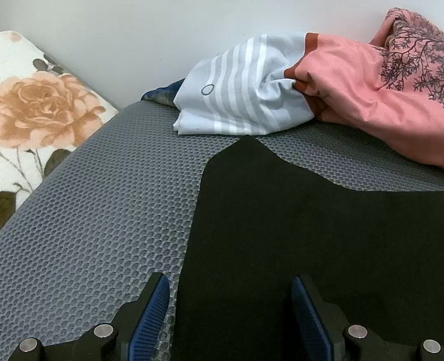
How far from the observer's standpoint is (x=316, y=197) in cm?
15.6

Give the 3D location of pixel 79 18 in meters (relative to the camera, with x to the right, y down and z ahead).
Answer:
(-0.256, -0.298, 0.371)

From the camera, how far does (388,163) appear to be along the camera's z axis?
24.0 cm

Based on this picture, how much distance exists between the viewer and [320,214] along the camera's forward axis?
0.147 meters

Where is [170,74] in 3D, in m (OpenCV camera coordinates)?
(-0.086, -0.177, 0.420)

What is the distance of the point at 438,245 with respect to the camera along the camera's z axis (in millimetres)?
121

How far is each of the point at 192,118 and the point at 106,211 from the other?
137 millimetres

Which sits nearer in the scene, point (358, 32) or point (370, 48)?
point (370, 48)

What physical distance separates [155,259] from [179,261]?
0.62 inches

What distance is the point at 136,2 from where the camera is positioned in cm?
34.8

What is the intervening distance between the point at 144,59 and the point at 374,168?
15.06 inches

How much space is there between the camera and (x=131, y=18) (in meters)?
0.368

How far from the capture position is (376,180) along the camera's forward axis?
0.218m

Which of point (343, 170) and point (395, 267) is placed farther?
point (343, 170)

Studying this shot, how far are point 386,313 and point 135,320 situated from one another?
11.5 centimetres

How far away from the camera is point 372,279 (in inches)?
4.61

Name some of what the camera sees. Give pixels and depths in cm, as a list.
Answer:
- black pants (359, 263): 12.5 cm

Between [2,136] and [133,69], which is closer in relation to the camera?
[2,136]
